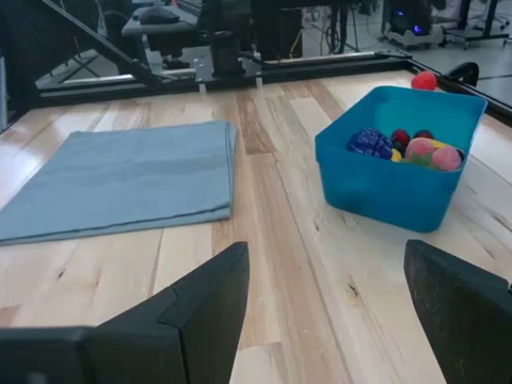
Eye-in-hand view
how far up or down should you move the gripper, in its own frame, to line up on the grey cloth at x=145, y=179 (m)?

0.067 metres down.

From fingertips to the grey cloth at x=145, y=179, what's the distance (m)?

0.333 metres.

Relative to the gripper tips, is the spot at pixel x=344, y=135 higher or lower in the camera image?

Higher.

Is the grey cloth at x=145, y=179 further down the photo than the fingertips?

No.

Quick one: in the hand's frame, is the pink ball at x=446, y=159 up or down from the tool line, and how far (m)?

0.030 metres down.

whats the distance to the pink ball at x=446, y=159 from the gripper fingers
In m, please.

0.263 metres.

